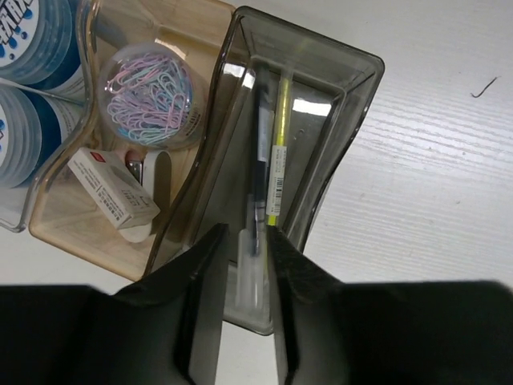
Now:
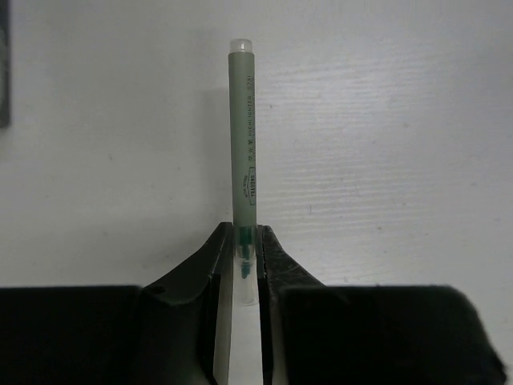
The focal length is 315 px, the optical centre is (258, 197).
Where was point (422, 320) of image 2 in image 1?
on the gripper
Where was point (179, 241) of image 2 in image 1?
out of view
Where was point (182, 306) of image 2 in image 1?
on the gripper
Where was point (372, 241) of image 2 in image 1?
out of view
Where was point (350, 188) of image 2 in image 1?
out of view
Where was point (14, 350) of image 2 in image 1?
on the gripper
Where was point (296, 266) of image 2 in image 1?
on the gripper
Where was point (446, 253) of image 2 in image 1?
out of view
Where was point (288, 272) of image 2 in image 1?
on the gripper
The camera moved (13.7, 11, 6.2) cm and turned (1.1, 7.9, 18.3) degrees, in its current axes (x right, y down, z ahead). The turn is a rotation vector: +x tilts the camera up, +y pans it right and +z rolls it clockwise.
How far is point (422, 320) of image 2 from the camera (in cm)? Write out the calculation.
Match in image 1: it moves with the camera, so can't triangulate
Depth ≈ 3.2 cm
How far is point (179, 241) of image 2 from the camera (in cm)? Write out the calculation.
Match in image 1: out of view, so can't triangulate
Depth ≈ 18.5 cm
